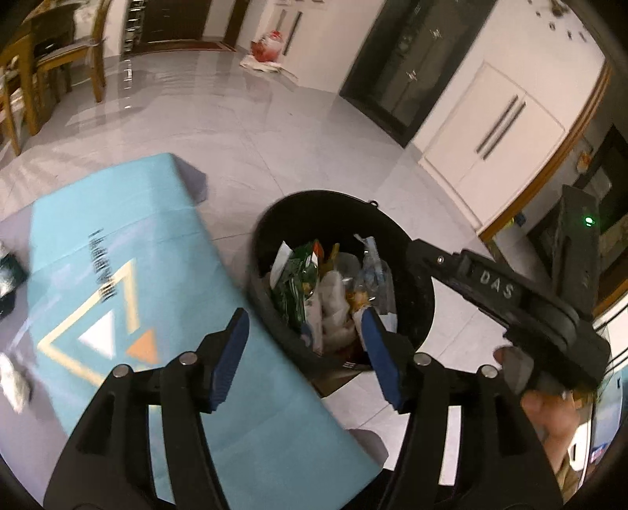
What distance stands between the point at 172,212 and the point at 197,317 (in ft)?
0.415

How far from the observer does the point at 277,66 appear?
1.780m

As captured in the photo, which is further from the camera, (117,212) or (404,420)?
(404,420)

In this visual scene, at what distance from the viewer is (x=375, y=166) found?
1191 millimetres

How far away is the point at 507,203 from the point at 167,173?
157.2 cm

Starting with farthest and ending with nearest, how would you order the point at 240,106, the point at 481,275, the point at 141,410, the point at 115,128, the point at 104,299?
the point at 240,106 → the point at 115,128 → the point at 104,299 → the point at 481,275 → the point at 141,410

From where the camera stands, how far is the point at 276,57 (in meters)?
1.739

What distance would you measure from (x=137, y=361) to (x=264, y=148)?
0.956m

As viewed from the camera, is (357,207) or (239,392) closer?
(239,392)

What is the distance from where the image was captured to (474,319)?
2.614 ft

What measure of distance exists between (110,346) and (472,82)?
183.9cm

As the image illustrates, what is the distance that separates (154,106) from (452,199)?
187.0 cm

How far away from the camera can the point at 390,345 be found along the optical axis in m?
0.084

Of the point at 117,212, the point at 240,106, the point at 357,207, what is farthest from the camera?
the point at 240,106

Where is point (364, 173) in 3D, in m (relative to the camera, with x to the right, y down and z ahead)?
(0.287, -0.378, 1.099)

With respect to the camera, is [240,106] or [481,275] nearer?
[481,275]

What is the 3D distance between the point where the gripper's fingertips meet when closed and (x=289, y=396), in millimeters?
108

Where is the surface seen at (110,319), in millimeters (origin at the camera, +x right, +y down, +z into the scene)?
(-177, 61, 159)

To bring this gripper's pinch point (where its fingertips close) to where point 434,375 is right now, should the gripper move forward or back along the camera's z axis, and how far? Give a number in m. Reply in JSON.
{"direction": "back", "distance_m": 0.067}

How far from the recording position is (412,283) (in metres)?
0.300

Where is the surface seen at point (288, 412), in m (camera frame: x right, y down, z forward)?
(-0.014, 0.140, 0.176)

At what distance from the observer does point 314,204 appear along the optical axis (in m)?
0.295

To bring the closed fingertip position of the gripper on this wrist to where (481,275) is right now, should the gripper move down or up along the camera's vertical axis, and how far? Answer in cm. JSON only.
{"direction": "up", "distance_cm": 2.2}

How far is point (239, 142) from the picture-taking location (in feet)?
3.007

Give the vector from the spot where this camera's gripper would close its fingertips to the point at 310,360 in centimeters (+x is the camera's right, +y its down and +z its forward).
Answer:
(0.4, 5.6, 5.8)

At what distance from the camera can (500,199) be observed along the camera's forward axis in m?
1.060

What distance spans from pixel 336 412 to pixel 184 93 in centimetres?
165.8
